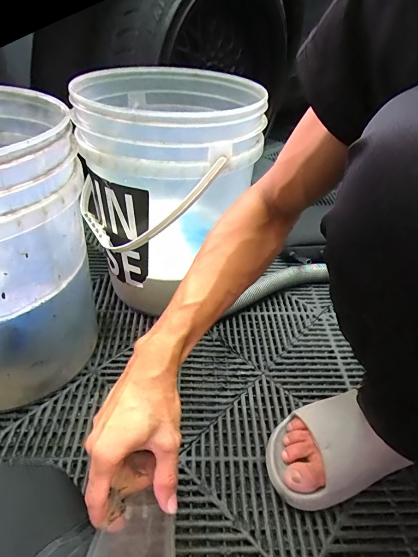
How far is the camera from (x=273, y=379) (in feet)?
1.940

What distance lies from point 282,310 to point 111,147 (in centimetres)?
44.6

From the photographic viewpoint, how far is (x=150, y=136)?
0.439 m

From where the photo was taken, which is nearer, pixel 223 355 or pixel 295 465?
pixel 295 465

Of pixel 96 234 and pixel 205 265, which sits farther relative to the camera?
pixel 96 234

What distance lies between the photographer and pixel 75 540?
1.063 ft

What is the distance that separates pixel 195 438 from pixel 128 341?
0.213m

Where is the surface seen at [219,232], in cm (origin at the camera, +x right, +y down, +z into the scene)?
(1.2, -5.3, 40.4)

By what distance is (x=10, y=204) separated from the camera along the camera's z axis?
340 mm

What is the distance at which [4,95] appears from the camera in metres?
0.474

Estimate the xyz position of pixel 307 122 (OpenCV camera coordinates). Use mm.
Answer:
(91, -144, 324)

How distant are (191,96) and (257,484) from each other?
0.634m

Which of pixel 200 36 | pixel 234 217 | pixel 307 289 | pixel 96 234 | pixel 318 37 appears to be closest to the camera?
pixel 318 37

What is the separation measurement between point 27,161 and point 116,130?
14.5cm

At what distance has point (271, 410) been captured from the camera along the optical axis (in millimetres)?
550

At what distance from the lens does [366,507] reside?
0.446 m

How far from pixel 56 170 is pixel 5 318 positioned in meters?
0.183

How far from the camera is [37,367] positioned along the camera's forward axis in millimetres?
485

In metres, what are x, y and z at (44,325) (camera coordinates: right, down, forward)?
(-0.212, 0.061, 0.453)

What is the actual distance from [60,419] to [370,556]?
439 mm

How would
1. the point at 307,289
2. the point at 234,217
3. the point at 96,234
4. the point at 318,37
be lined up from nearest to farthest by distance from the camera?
the point at 318,37, the point at 234,217, the point at 96,234, the point at 307,289

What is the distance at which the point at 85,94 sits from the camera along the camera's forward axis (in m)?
0.580
